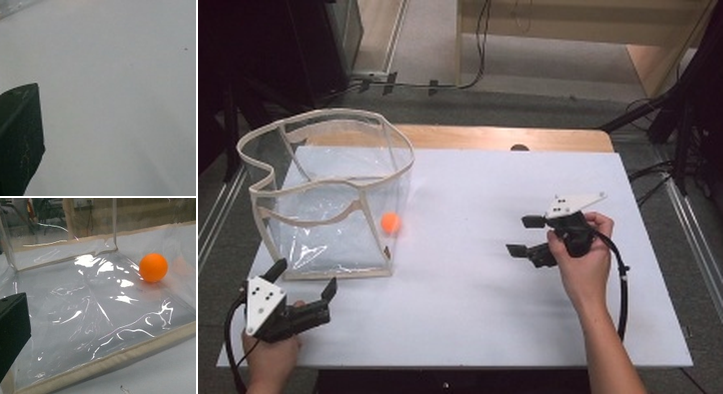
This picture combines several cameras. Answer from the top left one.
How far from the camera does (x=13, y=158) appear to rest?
8.0 centimetres

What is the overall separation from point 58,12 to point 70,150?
0.155m

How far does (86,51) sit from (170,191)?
0.456 feet

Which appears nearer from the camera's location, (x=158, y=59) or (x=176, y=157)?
(x=176, y=157)

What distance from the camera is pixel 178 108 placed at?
204 millimetres

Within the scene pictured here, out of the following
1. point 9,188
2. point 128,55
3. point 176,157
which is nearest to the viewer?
point 9,188

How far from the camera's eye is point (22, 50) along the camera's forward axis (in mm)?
269

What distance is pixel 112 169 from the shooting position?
18.7cm

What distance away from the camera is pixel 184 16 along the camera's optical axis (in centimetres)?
25.7

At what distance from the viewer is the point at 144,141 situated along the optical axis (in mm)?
194

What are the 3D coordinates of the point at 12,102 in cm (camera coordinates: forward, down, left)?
(8.9, 0.1, 2.6)

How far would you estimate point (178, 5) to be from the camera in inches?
10.49

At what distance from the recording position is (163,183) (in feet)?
0.575

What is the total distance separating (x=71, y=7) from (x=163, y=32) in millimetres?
101

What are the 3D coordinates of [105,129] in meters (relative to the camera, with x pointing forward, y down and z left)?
(0.205, 0.023, -0.006)

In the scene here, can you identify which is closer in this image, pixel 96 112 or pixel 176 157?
pixel 176 157

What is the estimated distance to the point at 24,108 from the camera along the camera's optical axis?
88mm

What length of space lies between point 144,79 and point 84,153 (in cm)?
7.4

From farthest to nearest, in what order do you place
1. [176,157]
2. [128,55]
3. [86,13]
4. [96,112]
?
[86,13], [128,55], [96,112], [176,157]

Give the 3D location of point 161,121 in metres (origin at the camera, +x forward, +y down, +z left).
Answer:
(0.200, 0.017, -0.045)

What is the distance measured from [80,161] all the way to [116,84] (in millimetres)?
67

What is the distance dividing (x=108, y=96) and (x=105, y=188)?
72mm

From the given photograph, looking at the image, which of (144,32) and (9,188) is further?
(144,32)
